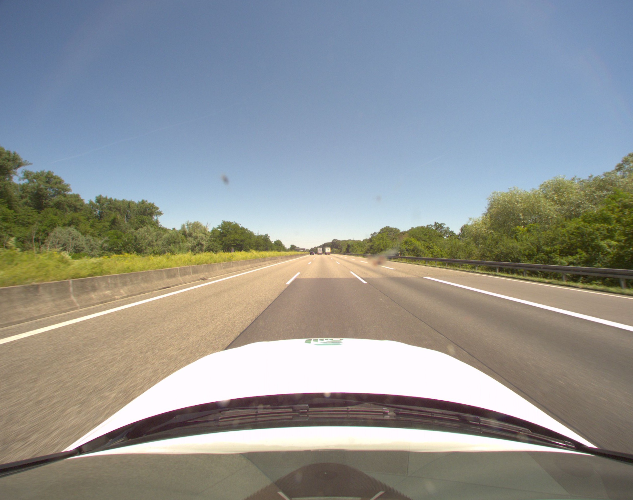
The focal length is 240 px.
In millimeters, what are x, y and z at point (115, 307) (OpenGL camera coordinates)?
(-5818, -1638, -6703)

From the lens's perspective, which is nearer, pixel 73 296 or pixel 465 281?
pixel 73 296

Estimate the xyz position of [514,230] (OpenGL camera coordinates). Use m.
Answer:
(15.57, 1.44, -19.03)

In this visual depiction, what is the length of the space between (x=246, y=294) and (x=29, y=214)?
104652 millimetres

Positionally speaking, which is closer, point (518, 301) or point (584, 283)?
point (518, 301)

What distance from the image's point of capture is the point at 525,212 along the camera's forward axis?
22423 millimetres

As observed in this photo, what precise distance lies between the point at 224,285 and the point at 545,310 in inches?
436

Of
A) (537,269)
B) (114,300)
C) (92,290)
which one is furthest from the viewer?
(537,269)

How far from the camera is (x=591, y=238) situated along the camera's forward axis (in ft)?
46.8

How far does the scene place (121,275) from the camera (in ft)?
27.2

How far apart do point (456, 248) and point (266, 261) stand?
2122 cm

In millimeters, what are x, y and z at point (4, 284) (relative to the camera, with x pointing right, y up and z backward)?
(-7388, -817, -5532)

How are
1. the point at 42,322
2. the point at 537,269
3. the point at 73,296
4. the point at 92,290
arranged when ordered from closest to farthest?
1. the point at 42,322
2. the point at 73,296
3. the point at 92,290
4. the point at 537,269

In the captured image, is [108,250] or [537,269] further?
[108,250]

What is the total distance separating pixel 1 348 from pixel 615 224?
20.9 metres

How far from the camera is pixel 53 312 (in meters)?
5.99

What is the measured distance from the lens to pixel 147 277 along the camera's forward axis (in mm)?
9525

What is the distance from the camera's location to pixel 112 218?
76.0m

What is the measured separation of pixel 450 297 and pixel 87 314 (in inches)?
398

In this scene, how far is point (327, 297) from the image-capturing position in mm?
7686

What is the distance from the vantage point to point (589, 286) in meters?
9.23

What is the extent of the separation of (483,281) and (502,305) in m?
5.55

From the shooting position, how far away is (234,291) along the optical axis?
9223 mm
